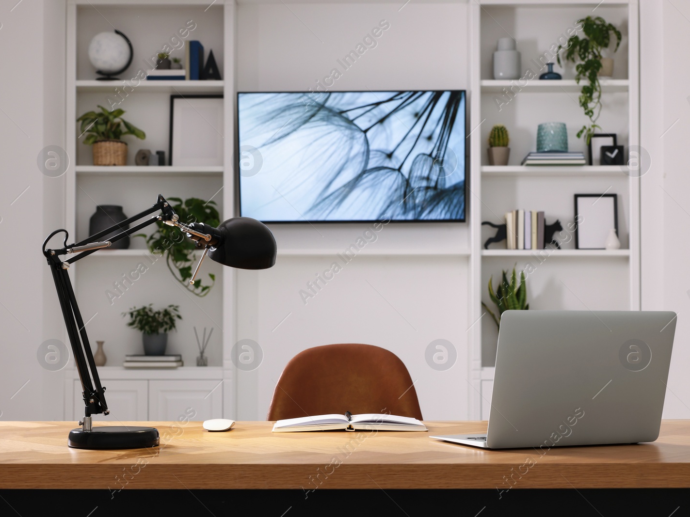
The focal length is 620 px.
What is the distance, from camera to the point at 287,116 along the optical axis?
10.8 feet

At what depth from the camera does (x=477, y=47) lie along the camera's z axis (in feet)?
10.7

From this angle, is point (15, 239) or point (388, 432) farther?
point (15, 239)

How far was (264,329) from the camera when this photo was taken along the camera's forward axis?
3371 mm

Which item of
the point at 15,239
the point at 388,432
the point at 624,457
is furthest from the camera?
the point at 15,239

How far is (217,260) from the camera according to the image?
4.20ft

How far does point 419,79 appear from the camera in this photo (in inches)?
135

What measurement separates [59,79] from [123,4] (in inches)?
20.9

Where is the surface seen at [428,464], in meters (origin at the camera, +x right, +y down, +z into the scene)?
(0.14, 0.36, 1.07)

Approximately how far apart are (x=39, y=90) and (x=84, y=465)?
8.30ft

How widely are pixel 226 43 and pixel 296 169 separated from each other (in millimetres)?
765

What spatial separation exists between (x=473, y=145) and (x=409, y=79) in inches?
20.8

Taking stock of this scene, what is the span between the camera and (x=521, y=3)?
328 centimetres

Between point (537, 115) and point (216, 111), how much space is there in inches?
69.7

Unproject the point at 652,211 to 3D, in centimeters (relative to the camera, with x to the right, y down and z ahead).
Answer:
(157, -24, 314)

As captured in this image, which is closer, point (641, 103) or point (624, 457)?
point (624, 457)

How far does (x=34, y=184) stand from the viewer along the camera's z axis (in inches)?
119

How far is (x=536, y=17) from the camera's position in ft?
11.2

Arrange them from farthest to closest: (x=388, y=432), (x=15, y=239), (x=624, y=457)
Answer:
(x=15, y=239), (x=388, y=432), (x=624, y=457)

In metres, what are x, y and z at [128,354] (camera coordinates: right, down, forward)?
(-1.18, 0.52, 3.34)

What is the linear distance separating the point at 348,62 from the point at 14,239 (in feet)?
6.41

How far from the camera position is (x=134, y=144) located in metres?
3.44

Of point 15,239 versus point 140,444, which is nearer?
point 140,444
